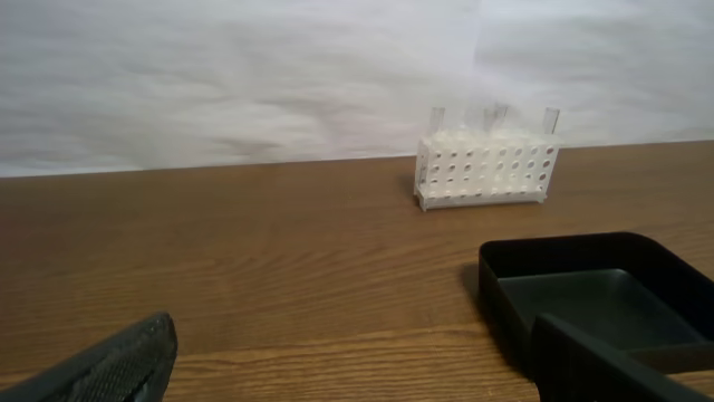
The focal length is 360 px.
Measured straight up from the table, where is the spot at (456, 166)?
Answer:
6.3 cm.
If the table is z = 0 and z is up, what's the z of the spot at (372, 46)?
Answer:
18.6 cm.
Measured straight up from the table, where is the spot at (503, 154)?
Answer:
7.5 cm.
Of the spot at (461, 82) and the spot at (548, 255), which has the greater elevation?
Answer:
The spot at (461, 82).
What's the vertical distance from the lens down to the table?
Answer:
25.3 cm.
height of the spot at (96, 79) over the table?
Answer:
14.8 cm.
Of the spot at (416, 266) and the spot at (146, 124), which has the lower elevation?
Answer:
The spot at (416, 266).
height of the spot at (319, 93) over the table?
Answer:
11.6 cm.
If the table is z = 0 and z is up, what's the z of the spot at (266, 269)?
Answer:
0.0 cm.
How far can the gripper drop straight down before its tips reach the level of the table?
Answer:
17.4 cm.
